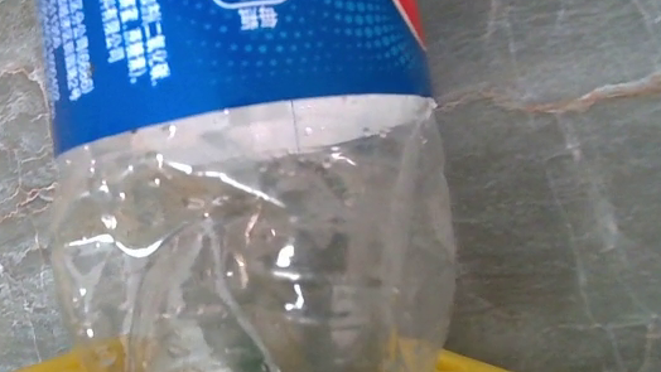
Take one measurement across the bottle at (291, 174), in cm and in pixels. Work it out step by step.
Real span ~ 5.8 cm
Opposite edges: (56, 195), (442, 162)
Span in pixels = sqrt((442 - 56)**2 + (195 - 162)**2) = 387 px
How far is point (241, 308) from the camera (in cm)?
6.2
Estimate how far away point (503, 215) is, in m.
0.088
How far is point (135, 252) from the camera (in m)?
0.065
